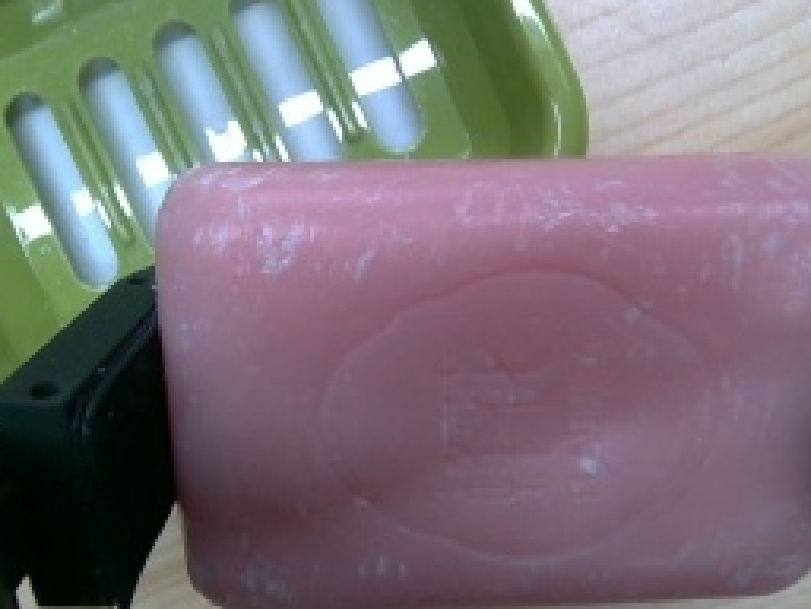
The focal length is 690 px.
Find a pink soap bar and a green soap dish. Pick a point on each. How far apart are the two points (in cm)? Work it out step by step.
Pink soap bar: at (508, 356), depth ≈ 6.7 cm
Green soap dish: at (23, 55), depth ≈ 14.1 cm
Difference across the image ≈ 10.6 cm
Depth difference = 14.1 − 6.7 = 7.4 cm
Straight-line distance = √(difference across the image² + depth difference²) = √(10.6² + 7.4²) = 12.9 cm
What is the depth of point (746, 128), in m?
0.15
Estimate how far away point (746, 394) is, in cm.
6.9
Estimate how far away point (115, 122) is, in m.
0.14
